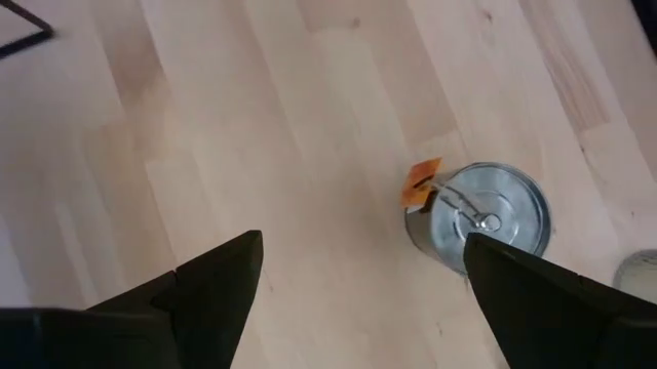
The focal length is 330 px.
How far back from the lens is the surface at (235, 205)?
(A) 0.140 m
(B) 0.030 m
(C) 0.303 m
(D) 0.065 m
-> (C)
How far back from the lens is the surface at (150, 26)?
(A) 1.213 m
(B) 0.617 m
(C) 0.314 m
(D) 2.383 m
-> (C)
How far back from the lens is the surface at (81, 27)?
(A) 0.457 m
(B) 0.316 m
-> (B)
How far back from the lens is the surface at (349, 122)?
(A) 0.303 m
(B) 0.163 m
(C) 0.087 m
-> (A)
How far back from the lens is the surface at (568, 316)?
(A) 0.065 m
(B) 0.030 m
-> (A)
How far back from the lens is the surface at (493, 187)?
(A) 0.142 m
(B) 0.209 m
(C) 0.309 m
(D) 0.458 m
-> (B)
